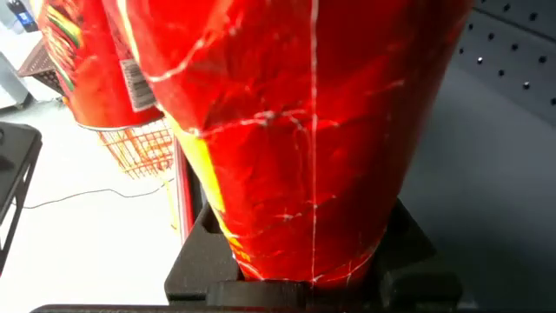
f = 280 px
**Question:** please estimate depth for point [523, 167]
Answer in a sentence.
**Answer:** The camera sees point [523, 167] at a depth of 217 millimeters.

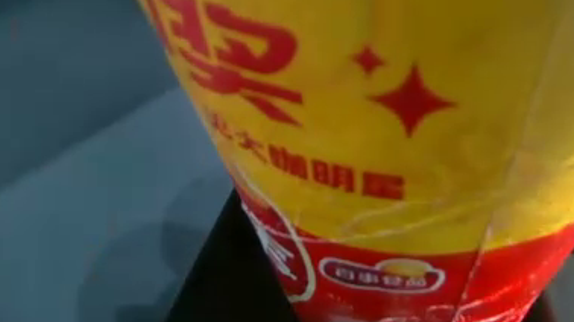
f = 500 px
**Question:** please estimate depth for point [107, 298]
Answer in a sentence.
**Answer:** The camera sees point [107, 298] at a depth of 257 millimeters.

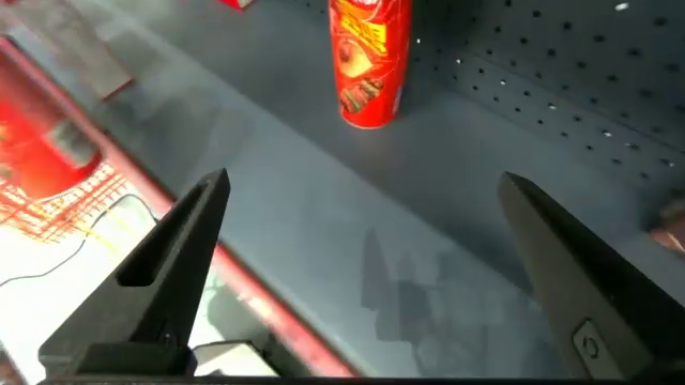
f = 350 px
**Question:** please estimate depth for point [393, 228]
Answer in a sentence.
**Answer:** The camera sees point [393, 228] at a depth of 340 millimeters.

